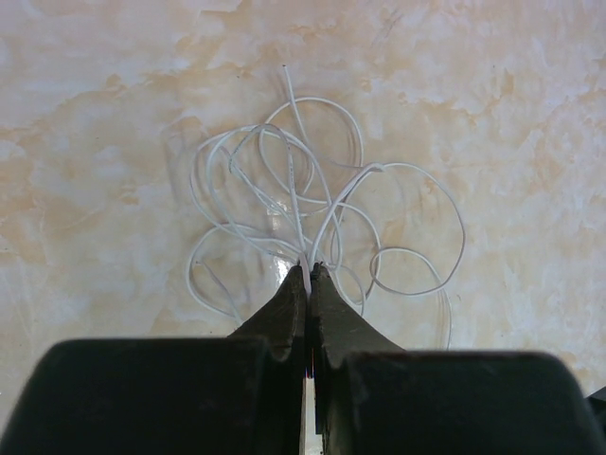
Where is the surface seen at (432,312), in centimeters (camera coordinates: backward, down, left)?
(-24.9, 5.7, -8.4)

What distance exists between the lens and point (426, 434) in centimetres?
2.9

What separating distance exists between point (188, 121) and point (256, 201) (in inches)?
2.01

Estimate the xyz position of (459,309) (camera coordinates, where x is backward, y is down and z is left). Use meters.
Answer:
(-0.260, 0.057, -0.107)

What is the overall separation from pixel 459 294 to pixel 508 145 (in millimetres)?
123

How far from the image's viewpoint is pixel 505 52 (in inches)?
11.09

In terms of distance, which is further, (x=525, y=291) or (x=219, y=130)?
(x=525, y=291)

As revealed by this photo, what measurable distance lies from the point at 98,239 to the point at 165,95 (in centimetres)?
7.4

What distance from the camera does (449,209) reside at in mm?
256

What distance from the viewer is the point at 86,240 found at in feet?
0.528

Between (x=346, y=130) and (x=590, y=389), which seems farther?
(x=590, y=389)

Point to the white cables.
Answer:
(295, 194)

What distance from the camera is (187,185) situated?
180mm

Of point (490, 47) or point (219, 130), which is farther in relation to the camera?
point (490, 47)

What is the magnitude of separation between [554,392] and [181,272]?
16.9cm

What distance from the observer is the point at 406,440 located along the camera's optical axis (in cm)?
2.9

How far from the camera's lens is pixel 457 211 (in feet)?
0.851

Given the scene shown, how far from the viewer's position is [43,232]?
0.505ft
